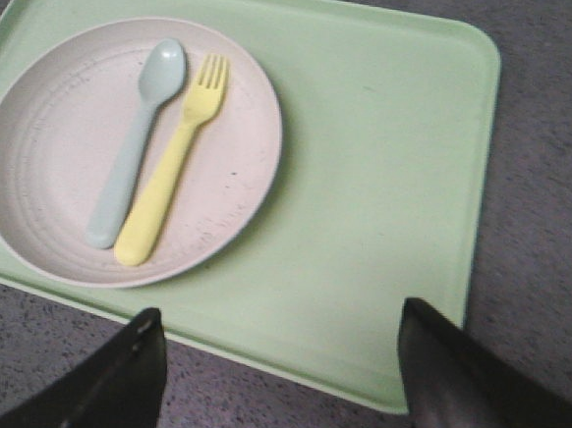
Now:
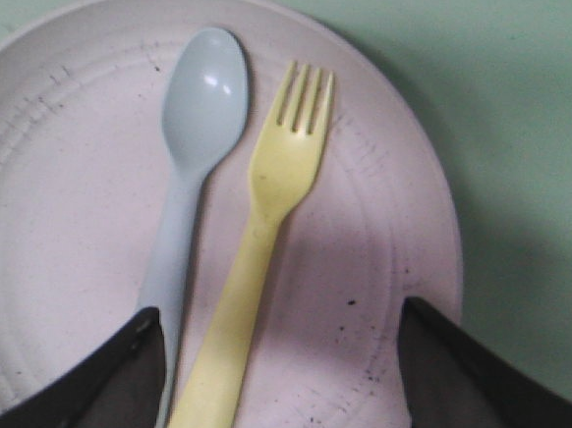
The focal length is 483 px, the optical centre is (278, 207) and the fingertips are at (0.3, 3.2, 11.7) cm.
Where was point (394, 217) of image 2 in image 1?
[258, 130]
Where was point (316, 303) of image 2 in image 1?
[213, 174]
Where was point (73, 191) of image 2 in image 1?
[86, 120]
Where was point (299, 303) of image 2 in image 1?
[203, 174]
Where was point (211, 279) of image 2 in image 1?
[155, 161]
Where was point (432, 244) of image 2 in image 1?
[274, 141]
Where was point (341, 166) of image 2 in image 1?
[232, 106]
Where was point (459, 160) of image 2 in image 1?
[298, 107]
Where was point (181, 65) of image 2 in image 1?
[151, 56]
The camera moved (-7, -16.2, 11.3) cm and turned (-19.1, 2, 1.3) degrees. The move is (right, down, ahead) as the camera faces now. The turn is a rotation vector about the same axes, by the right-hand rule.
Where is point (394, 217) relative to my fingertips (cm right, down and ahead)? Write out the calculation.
Same point in image 1: (258, 130)
Lens distortion: small
Without the rotation = (258, 130) rotated by (19.1, -2, -1.3) degrees = (234, -51)
Parallax in y = -51 − 217 = -268 px
Pixels from centre = -51 − 207 = -258 px
Depth = (focal length × move down − pixels from centre × move ahead) ÷ parallax = (483 × (-16.2) − (-258) × 11.3) ÷ (-268) = (-7824.6 − (-2915.4)) ÷ (-268) = -4909.2 ÷ (-268) = 18.3 cm
Right of the camera = (x − centre x) × depth ÷ focal length = (394 − 278) × 18.3 ÷ 483 = 4.4 cm
Down from the camera = (y − centre y) × depth ÷ focal length = (217 − 207) × 18.3 ÷ 483 = 0.4 cm
Offset = (right, down, depth) − fingertips = (4.4, 0.4, 18.3) − (0.3, 3.2, 11.7) = (4.1, -2.8, 6.6) cm
Between the fingers? no
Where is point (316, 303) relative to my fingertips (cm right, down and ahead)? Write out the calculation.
Same point in image 1: (213, 174)
Lens distortion: small
Without the rotation = (213, 174) rotated by (19.1, -2, -1.3) degrees = (187, 3)
Parallax in y = 3 − 303 = -300 px
Pixels from centre = 3 − 207 = -204 px
Depth = (focal length × move down − pixels from centre × move ahead) ÷ parallax = (483 × (-16.2) − (-204) × 11.3) ÷ (-300) = (-7824.6 − (-2305.2)) ÷ (-300) = -5519.4 ÷ (-300) = 18.4 cm
Right of the camera = (x − centre x) × depth ÷ focal length = (316 − 278) × 18.4 ÷ 483 = 1.4 cm
Down from the camera = (y − centre y) × depth ÷ focal length = (303 − 207) × 18.4 ÷ 483 = 3.7 cm
Offset = (right, down, depth) − fingertips = (1.4, 3.7, 18.4) − (0.3, 3.2, 11.7) = (1.1, 0.5, 6.7) cm
Between the fingers? no
